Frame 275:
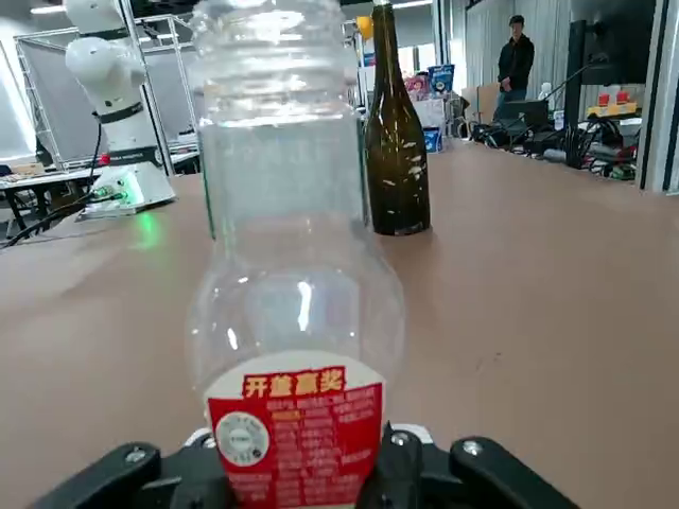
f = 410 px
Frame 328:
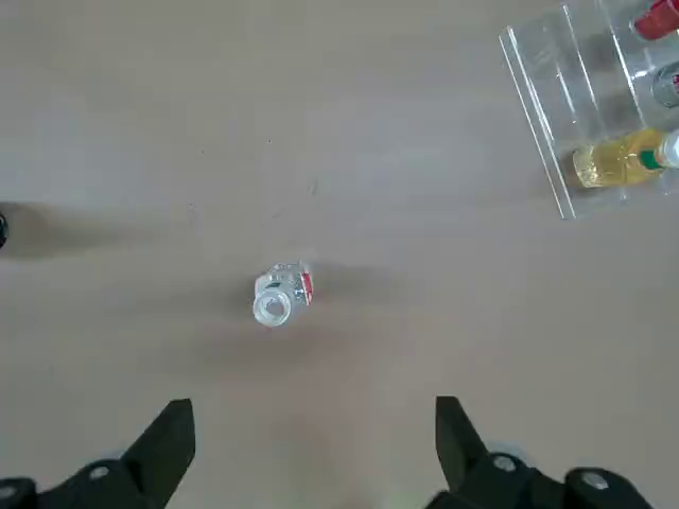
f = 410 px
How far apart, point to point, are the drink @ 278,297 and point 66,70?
50.7 centimetres.
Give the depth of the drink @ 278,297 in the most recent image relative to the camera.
44.7 centimetres.
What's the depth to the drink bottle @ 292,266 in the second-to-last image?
9.7 centimetres.
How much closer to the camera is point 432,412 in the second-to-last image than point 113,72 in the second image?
36.2 centimetres.
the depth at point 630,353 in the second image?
63.7 centimetres.
